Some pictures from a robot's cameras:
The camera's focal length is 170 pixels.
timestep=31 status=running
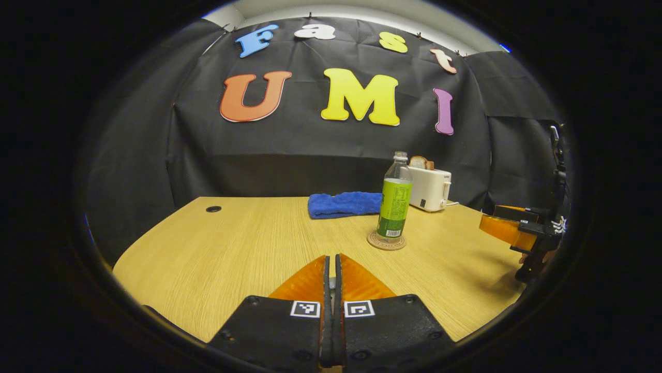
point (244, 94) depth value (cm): 52.0
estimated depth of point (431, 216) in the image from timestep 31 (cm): 45.9
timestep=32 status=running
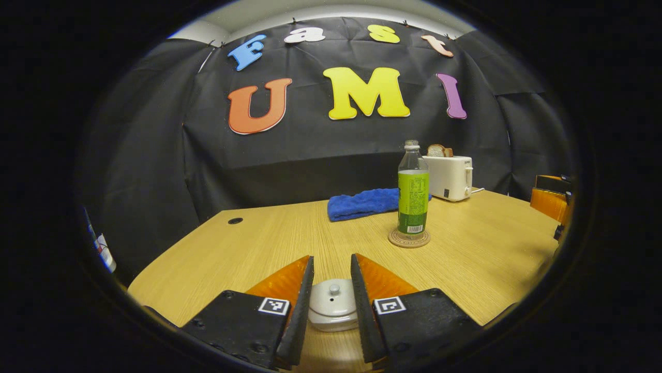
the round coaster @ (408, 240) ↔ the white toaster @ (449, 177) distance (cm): 30.0
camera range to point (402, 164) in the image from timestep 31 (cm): 28.1
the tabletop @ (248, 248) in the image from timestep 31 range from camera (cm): 26.8
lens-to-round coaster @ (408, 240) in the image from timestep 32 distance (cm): 27.4
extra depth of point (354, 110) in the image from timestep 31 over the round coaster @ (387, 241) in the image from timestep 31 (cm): 28.4
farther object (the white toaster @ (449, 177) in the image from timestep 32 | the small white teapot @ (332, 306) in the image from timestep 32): white toaster
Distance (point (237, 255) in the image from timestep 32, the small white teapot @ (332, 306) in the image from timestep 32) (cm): 27.8
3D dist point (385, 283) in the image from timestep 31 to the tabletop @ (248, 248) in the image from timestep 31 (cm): 24.8
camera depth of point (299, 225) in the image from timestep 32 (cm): 42.4
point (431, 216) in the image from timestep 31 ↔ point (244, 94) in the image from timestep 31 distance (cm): 89.1
